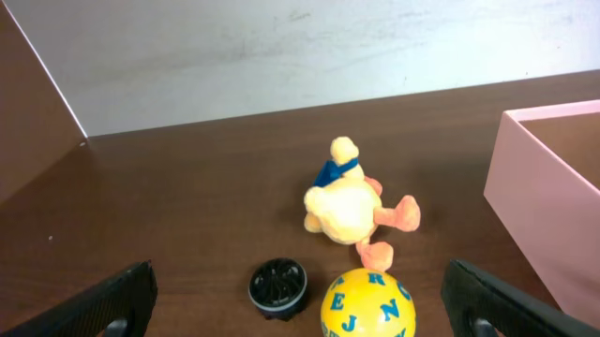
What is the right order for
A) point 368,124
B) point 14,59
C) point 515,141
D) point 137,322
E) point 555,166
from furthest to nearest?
point 14,59 > point 368,124 > point 515,141 > point 555,166 > point 137,322

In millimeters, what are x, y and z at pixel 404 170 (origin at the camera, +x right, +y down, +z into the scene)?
(136, 2, 402)

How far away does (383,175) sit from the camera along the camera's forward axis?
1.319 feet

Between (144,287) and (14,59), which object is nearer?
(144,287)

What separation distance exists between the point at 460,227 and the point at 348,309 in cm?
16.9

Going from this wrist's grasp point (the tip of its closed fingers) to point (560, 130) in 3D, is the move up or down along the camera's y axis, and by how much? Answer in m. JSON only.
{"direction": "up", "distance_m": 0.070}

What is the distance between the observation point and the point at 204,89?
61.4 cm

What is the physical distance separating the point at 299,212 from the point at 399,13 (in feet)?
1.294

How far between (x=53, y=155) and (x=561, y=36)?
0.979 metres

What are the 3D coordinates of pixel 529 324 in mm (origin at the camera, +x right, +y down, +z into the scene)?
(46, 31, 61)

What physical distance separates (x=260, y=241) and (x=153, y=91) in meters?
0.451

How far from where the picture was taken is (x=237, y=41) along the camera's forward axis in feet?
1.834

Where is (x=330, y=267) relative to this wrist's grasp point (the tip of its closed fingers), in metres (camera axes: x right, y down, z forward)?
(0.029, 0.062, 0.201)

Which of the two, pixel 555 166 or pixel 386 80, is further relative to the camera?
pixel 386 80

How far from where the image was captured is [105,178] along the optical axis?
51.6 cm

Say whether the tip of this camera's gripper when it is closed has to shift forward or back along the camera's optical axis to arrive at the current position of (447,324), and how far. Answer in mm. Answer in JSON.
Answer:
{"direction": "forward", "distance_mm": 140}

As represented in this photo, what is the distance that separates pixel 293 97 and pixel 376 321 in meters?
0.486

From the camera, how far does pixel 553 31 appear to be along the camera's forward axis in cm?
52.3

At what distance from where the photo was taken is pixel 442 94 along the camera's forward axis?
22.60 inches

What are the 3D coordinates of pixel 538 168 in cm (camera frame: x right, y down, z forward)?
(19.2, 0.0, 24.4)

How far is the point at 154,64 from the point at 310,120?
326 mm

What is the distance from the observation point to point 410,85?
589mm

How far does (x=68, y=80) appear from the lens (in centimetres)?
62.1

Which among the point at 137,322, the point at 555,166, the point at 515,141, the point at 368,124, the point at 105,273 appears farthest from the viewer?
the point at 368,124

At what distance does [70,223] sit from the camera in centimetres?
42.5

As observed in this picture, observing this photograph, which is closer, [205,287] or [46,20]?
[205,287]

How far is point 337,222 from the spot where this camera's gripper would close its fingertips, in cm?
19.5
